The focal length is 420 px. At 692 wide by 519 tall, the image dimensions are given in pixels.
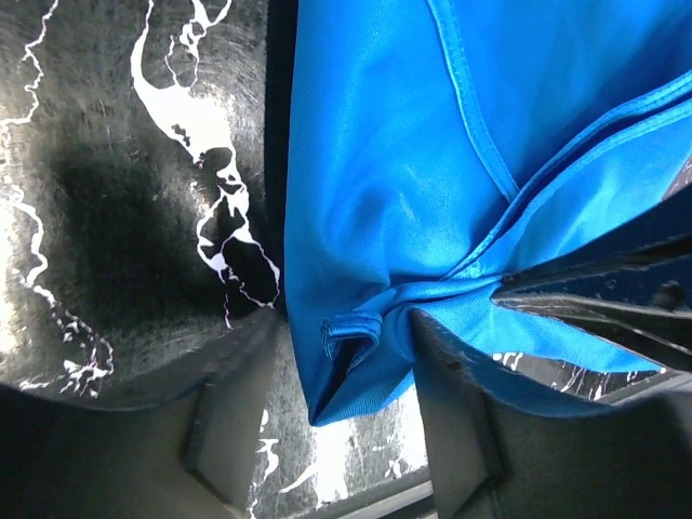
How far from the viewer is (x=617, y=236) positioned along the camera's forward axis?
0.145 m

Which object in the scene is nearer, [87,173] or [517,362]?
[87,173]

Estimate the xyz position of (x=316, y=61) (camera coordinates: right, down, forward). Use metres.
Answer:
(-0.009, -0.059, 0.122)

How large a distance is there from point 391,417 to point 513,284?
88 millimetres

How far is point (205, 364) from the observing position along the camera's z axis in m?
0.091

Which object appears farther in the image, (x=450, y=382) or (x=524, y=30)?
(x=524, y=30)

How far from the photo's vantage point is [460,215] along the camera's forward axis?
17.3 centimetres

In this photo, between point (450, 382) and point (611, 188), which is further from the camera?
point (611, 188)

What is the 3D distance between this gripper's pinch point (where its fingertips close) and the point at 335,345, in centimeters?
1.4

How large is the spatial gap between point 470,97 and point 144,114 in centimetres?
11.4

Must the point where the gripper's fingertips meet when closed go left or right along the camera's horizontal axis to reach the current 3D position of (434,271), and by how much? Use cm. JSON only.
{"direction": "right", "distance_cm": 3.7}

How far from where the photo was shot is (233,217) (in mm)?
133

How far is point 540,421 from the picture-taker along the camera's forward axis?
5.5cm

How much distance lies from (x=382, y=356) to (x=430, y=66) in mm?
102

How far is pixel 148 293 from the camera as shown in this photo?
128 millimetres

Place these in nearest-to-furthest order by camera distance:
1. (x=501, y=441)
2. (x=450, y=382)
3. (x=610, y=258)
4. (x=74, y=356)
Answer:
1. (x=501, y=441)
2. (x=450, y=382)
3. (x=74, y=356)
4. (x=610, y=258)

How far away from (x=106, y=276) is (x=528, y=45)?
0.173 m

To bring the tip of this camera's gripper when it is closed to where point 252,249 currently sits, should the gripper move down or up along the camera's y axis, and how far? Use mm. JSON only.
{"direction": "up", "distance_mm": 24}

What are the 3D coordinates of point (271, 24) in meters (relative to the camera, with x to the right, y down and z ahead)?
(-0.021, -0.068, 0.118)

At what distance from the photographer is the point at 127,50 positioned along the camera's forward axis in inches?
4.09

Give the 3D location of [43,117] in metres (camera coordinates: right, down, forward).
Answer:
(-0.073, -0.035, 0.101)

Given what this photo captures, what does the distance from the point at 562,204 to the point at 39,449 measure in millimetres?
213

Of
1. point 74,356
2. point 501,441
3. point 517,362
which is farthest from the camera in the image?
point 517,362

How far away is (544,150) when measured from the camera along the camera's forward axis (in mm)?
188

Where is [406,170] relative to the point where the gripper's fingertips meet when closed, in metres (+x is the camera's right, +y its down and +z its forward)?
(0.023, -0.053, 0.006)

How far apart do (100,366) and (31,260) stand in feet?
0.125

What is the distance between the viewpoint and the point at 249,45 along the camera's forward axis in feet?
0.385
